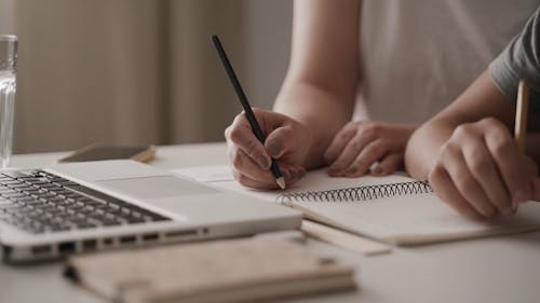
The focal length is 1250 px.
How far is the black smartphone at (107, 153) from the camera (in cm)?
162.6
